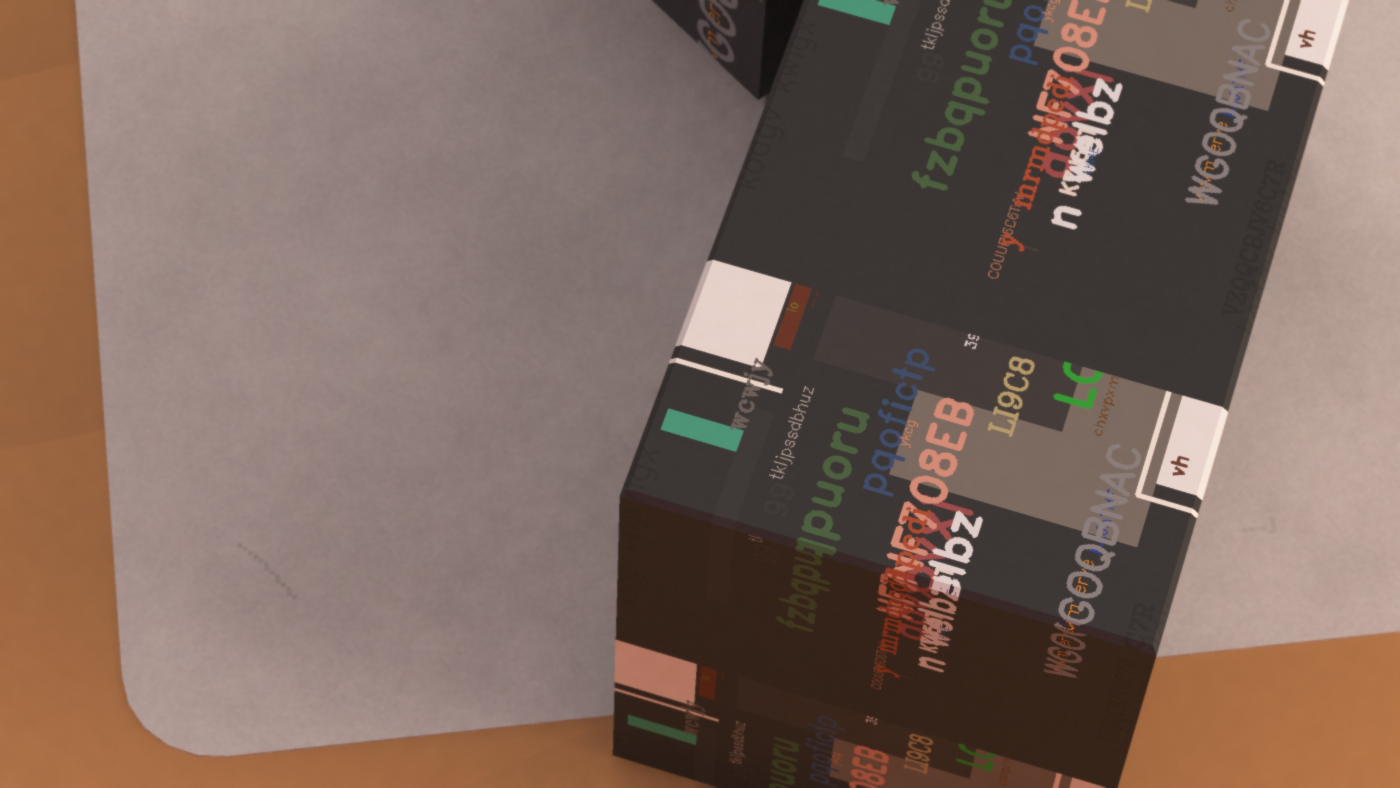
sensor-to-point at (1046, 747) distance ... 50.4 centimetres.
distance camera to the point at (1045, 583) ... 47.8 centimetres.
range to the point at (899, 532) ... 48.0 centimetres.
